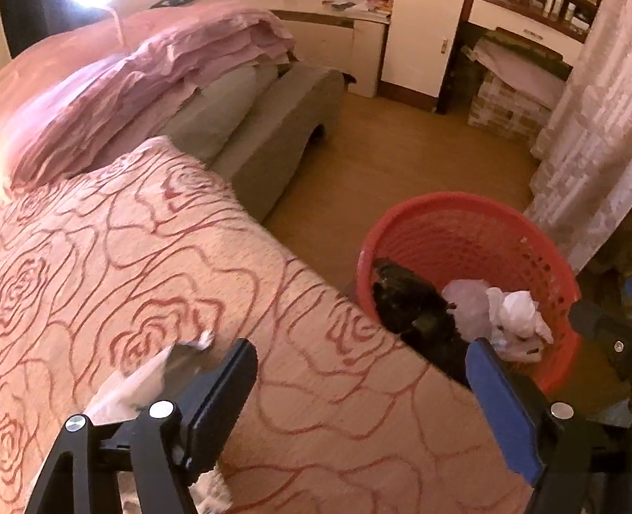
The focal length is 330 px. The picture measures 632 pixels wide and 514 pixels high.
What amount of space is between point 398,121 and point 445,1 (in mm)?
577

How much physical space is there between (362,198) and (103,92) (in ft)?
2.64

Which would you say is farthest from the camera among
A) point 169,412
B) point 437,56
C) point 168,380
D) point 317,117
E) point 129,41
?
point 437,56

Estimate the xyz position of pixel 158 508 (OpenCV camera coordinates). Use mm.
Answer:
(-32, 46, 43)

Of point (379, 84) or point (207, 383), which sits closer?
point (207, 383)

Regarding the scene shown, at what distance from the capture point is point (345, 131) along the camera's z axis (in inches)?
48.99

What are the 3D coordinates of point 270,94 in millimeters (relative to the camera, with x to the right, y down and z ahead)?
(-148, -480, 890)

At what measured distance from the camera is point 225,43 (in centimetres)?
67.8

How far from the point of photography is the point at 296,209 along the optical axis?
1014 millimetres

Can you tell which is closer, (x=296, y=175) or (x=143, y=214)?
(x=143, y=214)

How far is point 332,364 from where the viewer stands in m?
0.16

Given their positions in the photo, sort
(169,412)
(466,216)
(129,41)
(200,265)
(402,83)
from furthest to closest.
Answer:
(402,83) > (129,41) > (466,216) > (200,265) > (169,412)

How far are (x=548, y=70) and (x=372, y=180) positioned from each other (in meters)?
0.97

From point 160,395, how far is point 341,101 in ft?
3.91

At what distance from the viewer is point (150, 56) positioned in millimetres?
534

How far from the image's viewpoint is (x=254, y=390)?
154mm

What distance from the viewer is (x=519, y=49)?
104.7cm

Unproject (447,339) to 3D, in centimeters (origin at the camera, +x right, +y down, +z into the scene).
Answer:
(10.3, 6.6, 24.0)

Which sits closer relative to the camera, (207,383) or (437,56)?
(207,383)

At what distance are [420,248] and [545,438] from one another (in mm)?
253

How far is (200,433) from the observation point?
7.0 cm

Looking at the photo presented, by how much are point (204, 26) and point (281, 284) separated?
73.5cm

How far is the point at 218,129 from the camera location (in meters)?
0.73
